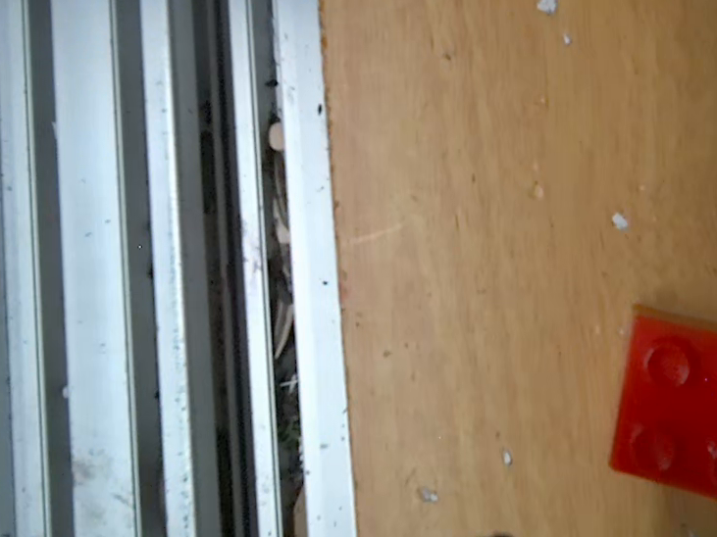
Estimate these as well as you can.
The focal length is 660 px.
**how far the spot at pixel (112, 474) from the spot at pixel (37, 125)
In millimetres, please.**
About 98 millimetres

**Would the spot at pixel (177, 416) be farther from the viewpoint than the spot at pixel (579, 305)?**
Yep

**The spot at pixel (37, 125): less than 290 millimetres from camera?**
Yep

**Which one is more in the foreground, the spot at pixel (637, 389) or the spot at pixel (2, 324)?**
The spot at pixel (637, 389)

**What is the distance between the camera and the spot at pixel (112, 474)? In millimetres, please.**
About 208 millimetres

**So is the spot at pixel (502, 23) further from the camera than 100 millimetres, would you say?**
Yep

